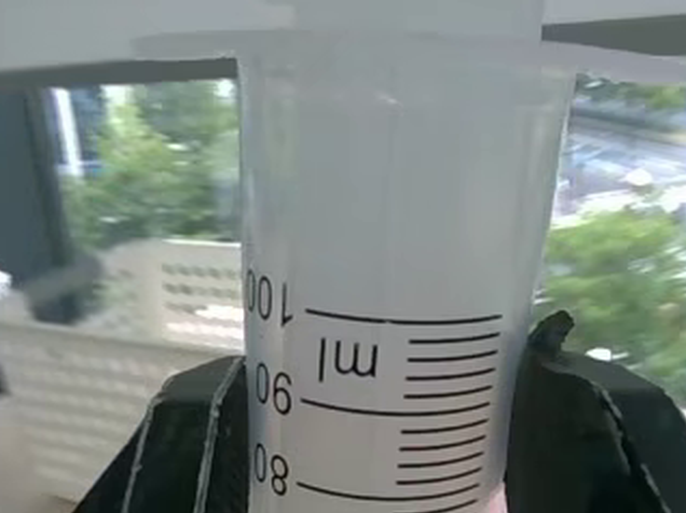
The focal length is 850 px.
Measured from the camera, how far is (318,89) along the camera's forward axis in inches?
3.22

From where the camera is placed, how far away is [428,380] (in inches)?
3.37

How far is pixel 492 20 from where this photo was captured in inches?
3.32

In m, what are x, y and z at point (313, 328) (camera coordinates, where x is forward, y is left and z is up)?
(0.086, 0.003, -0.007)

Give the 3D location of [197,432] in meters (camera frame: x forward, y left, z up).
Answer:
(0.075, 0.013, -0.016)

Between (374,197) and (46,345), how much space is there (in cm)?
45.5

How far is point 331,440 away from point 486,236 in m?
0.027

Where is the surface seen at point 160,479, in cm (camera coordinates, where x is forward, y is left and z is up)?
(6.8, 1.5, -1.8)

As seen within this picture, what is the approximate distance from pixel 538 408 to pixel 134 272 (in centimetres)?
54.5

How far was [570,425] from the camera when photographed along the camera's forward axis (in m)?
0.079

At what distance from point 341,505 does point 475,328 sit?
0.024 meters

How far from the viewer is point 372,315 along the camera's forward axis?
8.4 cm

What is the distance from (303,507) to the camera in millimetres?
91

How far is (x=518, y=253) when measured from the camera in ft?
0.285

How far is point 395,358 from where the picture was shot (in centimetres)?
8.5

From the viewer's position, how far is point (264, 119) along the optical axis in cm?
8.5

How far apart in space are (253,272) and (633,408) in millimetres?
40
